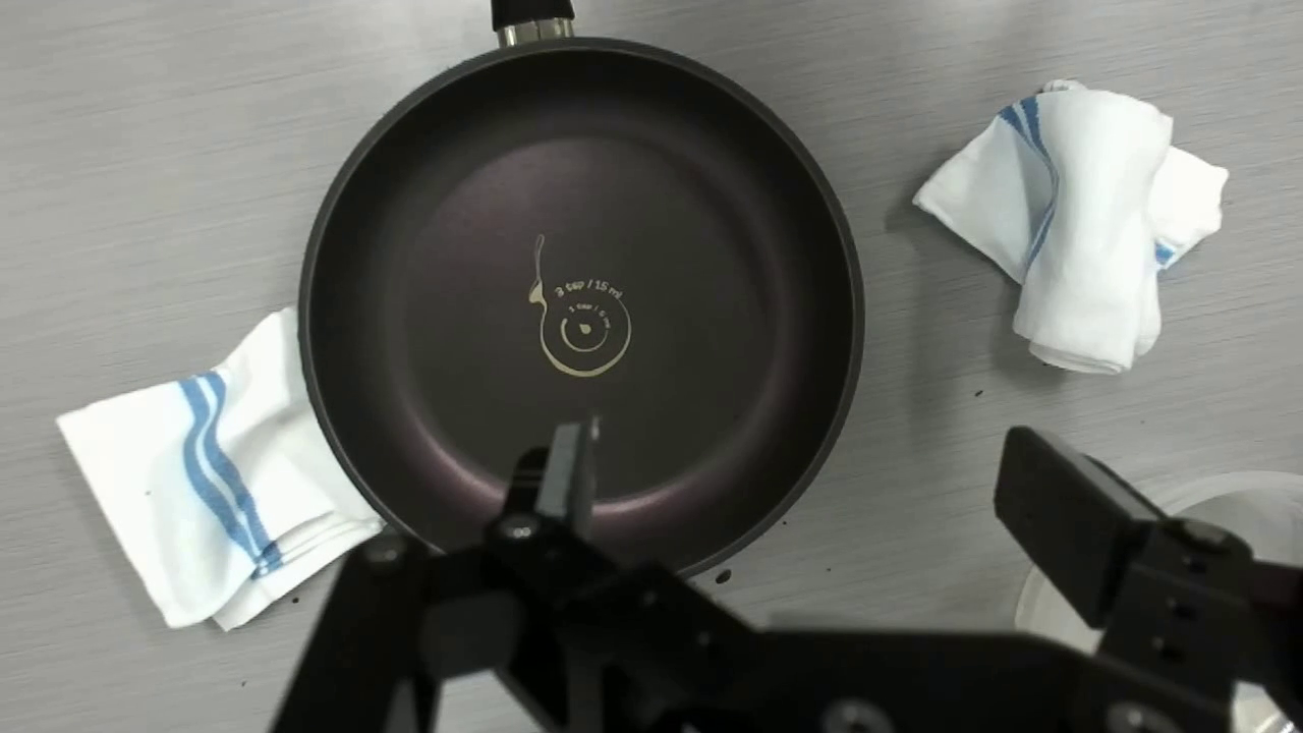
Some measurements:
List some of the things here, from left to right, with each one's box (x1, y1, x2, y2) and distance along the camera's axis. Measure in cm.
- white towel: [57, 308, 382, 630]; 46.4 cm
- black frying pan: [299, 38, 863, 571]; 46.0 cm
- white towel: [914, 81, 1229, 374]; 41.3 cm
- clear plastic container: [1014, 471, 1303, 733]; 49.6 cm

